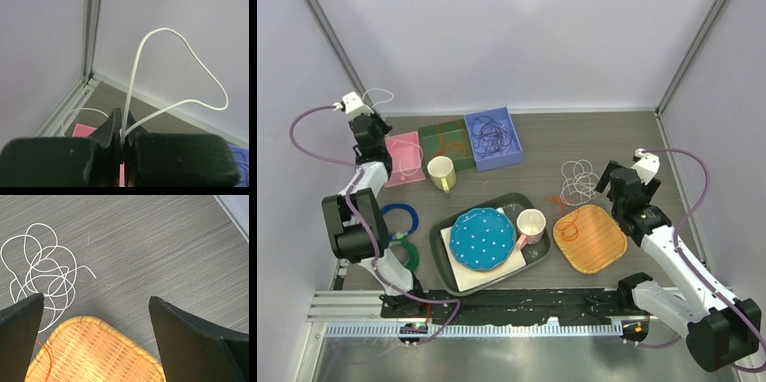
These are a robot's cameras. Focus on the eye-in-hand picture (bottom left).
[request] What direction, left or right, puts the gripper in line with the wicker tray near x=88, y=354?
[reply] Left.
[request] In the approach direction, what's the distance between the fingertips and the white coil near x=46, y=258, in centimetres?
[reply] Approx. 13.8 centimetres.
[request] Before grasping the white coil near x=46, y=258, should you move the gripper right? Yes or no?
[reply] No.
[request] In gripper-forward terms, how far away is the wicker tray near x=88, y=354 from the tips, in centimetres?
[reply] Approx. 1.0 centimetres.
